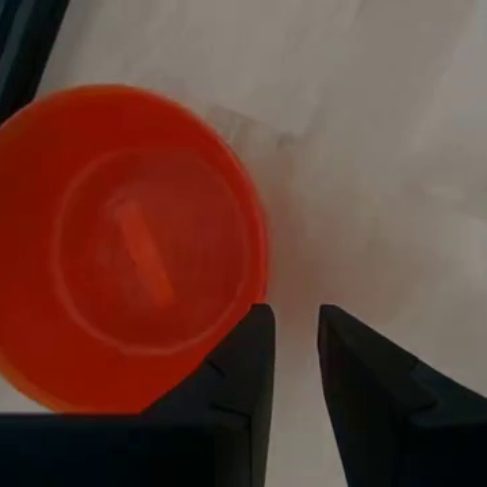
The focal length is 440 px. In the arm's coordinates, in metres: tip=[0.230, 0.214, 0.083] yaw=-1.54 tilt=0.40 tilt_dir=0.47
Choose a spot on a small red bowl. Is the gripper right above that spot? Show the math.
Small red bowl: at (110, 244)
Spot straight below the gripper: (320, 293)
Error right in the picture: about -0.094 m
Error up in the picture: about 0.023 m
Picture right, in the arm's axes = (cos(yaw), sin(yaw)) = (cos(-1.54), sin(-1.54)) = (0.031, -1.000)
Picture up, in the arm's axes = (-sin(yaw), cos(yaw)) = (1.000, 0.031)
Move = error right * picture right + error up * picture up = -0.094 * (0.031, -1.000) + 0.023 * (1.000, 0.031) = (0.020, 0.095) m
New position = tip + move = (0.230, 0.214) + (0.020, 0.095) = (0.250, 0.309) m
Length of the move = sqrt(0.020^2 + 0.095^2) = 0.097 m
Lined up (within 0.02 m)? 0.097 >= 0.02, so no
